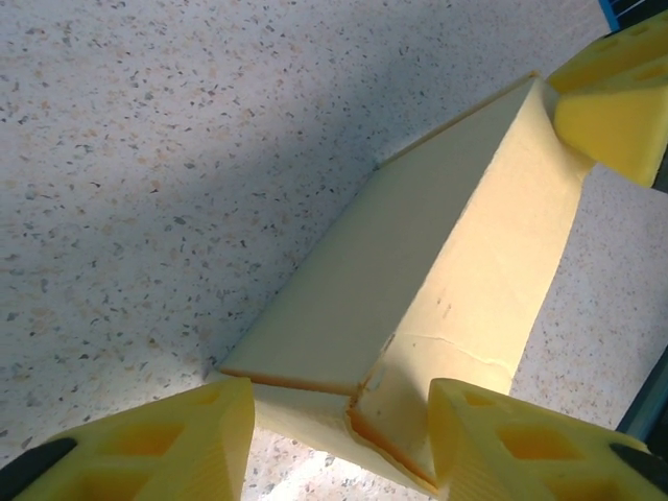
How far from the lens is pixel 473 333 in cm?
10.8

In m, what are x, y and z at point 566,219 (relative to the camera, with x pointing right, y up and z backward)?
(0.082, 0.011, -0.142)

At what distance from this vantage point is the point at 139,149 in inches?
6.79

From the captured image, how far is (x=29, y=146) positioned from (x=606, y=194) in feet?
1.476

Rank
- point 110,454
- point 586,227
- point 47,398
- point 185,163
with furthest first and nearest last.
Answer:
point 586,227, point 185,163, point 47,398, point 110,454

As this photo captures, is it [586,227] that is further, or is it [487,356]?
[586,227]

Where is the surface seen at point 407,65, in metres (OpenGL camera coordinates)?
(0.051, 0.127, -0.278)

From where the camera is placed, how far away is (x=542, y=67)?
0.381 meters

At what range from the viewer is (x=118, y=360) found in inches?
5.97

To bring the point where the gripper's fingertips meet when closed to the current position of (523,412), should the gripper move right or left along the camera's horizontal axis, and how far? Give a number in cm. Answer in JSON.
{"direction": "right", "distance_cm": 3.3}

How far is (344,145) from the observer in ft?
0.764

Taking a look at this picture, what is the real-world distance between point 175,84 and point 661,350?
460mm

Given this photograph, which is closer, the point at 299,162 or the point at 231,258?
the point at 231,258

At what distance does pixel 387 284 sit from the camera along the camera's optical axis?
0.385 feet

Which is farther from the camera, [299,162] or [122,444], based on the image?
[299,162]

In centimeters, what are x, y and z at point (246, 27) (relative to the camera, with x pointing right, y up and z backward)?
(-4.7, 11.9, -21.5)

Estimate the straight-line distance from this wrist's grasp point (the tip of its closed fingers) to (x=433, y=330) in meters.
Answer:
0.029

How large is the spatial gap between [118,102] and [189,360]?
11.3 cm

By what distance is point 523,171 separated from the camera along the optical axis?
0.135 metres

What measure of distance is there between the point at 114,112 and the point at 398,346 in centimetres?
15.5

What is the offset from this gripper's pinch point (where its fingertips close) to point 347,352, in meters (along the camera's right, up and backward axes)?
(0.002, 0.008, -0.011)

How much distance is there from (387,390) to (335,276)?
67 mm

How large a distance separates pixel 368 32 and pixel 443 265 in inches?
8.46

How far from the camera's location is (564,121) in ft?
0.483

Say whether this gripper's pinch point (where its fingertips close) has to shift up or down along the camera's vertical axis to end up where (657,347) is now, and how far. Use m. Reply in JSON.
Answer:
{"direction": "down", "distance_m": 0.057}

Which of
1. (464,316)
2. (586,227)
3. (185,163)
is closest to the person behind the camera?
(464,316)

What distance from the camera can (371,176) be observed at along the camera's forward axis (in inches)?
9.35
